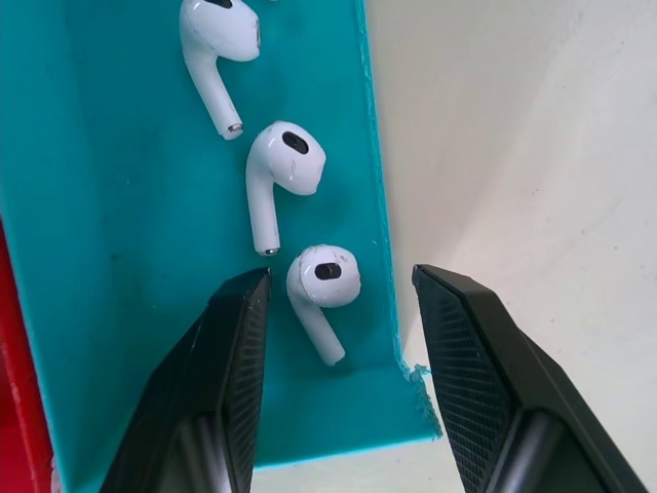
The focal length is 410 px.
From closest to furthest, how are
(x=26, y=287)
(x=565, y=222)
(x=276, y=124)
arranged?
(x=26, y=287), (x=276, y=124), (x=565, y=222)

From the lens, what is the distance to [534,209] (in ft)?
0.386

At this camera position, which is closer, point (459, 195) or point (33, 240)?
point (33, 240)

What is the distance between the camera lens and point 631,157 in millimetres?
119

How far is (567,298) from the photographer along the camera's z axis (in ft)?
0.401

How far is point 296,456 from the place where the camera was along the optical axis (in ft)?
0.284

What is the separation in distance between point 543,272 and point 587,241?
0.054 ft

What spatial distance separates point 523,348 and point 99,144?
3.91 inches

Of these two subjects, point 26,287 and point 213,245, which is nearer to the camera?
point 26,287

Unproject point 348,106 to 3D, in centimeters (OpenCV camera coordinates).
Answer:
(0.6, -3.6, 10.5)

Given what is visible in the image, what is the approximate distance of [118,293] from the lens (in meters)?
0.097

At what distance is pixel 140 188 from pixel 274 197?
0.033 m

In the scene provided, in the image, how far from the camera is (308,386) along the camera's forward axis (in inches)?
4.18

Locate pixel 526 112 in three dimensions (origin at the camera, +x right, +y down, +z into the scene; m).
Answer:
(0.057, -0.037, 0.114)

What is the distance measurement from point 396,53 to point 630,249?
0.091m

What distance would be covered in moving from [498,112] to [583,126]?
0.086ft

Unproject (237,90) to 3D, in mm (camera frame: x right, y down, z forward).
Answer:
(-21, -37, 98)

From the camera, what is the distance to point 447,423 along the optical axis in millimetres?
81

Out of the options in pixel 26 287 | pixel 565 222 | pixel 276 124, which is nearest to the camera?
pixel 26 287

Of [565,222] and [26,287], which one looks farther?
[565,222]

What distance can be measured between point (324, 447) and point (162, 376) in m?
0.044

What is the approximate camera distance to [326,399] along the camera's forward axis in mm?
101

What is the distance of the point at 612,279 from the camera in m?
0.123
